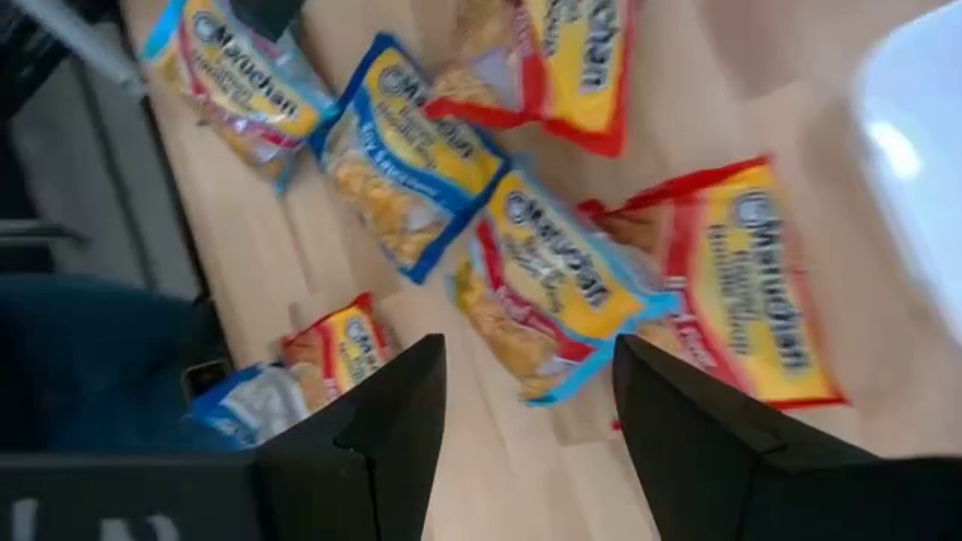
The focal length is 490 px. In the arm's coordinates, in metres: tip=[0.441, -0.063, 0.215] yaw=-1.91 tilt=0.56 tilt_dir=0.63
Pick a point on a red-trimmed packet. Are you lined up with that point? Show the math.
Red-trimmed packet: at (346, 346)
Spot straight below the gripper: (647, 295)
Gap right in the image ≈ -0.235 m
Gap up in the image ≈ -0.054 m
Image right, in the arm's axes = (cos(yaw), sin(yaw)) = (cos(-1.91), sin(-1.91)) = (-0.333, -0.943)
Image up, in the arm's axes = (-sin(yaw), cos(yaw)) = (0.943, -0.333)
Move = gap right × image right + gap up × image up = -0.235 × (-0.333, -0.943) + (-0.054) × (0.943, -0.333) = (0.027, 0.240) m
New position = tip + move = (0.441, -0.063) + (0.027, 0.240) = (0.468, 0.177) m
Distance to move = √(0.027² + 0.240²) = 0.242 m
Lined up (within 0.02 m)? 0.242 ≥ 0.02, so no
